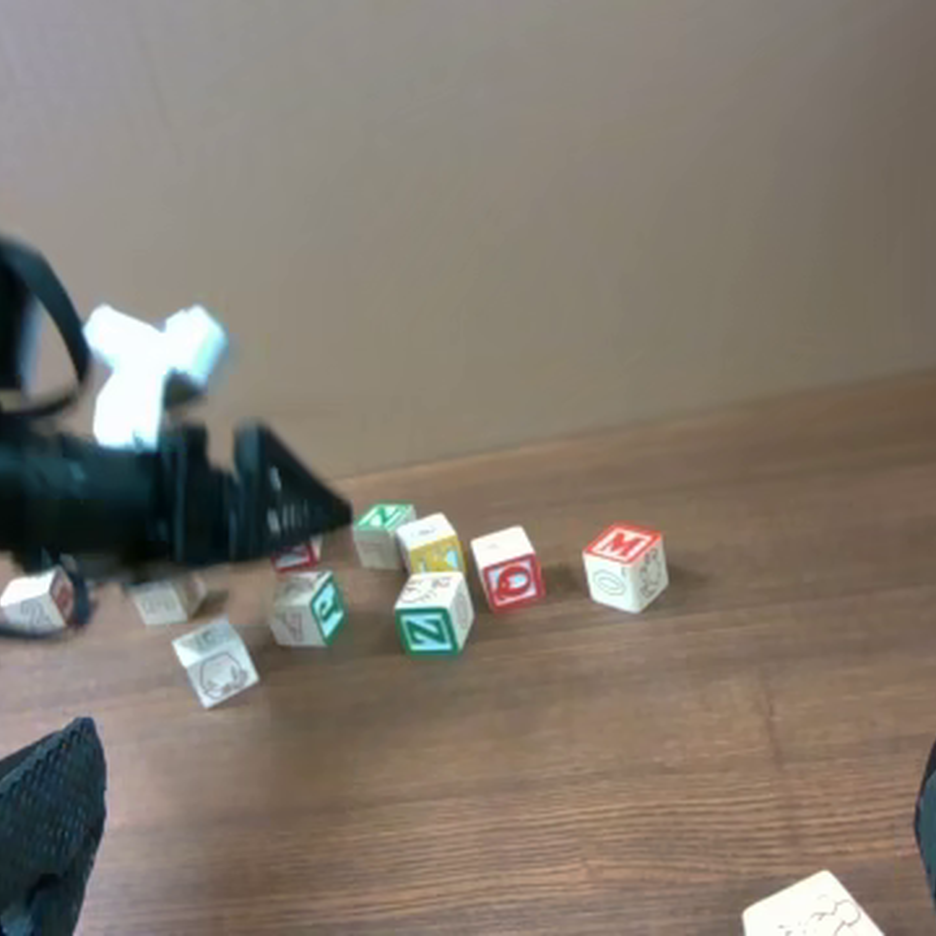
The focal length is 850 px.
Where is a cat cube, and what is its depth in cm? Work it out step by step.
Position in the image: (627, 570)
Edges: (625, 526), (625, 609)
Span in the image = 609 - 526 = 83 px
Actual span ≈ 4.3 cm
Depth = focal length × actual span / span in the image = 850 × 4.3 / 83 = 44.0 cm
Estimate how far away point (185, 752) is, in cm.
40.4
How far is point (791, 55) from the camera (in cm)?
52.6
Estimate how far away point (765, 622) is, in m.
0.40
